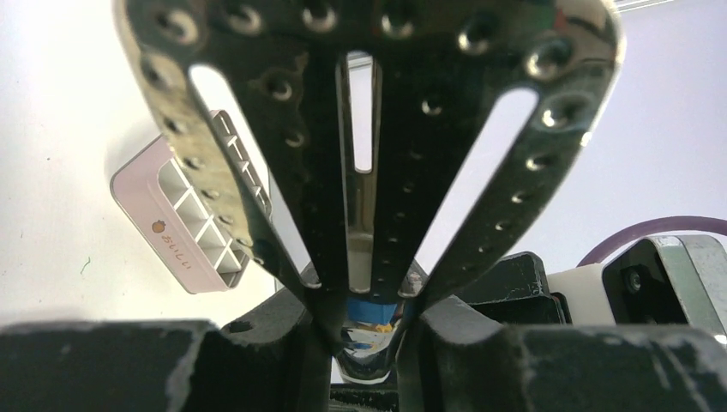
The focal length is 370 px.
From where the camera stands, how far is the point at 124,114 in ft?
1.342

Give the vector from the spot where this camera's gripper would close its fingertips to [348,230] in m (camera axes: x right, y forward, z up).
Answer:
(-0.002, -0.075, 0.014)

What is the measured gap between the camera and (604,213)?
684 mm

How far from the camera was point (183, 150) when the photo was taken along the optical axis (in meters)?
0.063

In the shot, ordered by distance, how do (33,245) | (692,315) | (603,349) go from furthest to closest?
(33,245), (692,315), (603,349)

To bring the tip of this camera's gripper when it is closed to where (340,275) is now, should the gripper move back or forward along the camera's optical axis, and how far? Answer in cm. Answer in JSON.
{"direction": "back", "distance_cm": 6.6}

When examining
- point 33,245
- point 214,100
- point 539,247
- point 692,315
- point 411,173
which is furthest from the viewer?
point 539,247

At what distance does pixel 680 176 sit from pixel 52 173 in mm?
917

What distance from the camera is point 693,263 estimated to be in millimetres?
141

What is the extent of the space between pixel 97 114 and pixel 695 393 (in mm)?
472

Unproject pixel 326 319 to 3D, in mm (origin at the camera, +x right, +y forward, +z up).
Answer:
(-11, 97, -29)

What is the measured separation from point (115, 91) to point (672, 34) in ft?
3.245

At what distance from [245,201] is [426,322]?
1.76 inches

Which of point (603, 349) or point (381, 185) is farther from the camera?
point (381, 185)

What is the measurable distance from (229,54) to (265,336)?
0.153ft

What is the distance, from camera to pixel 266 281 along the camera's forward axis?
670mm

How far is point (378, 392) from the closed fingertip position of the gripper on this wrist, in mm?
58

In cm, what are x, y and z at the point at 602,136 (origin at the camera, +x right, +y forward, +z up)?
(45.7, 72.1, 13.8)

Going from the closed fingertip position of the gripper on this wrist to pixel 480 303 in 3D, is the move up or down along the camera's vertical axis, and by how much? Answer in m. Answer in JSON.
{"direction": "down", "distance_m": 0.029}

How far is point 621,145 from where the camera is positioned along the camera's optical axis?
2.321 ft

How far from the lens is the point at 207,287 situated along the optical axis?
457 millimetres

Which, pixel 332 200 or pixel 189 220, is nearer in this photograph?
pixel 332 200

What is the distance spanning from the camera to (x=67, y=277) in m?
0.323

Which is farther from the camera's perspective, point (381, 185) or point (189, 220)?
point (189, 220)

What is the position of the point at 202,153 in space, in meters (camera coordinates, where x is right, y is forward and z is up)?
(-0.029, 0.063, 0.009)

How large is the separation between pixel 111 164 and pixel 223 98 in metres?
0.259

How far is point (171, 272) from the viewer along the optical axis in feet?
1.454
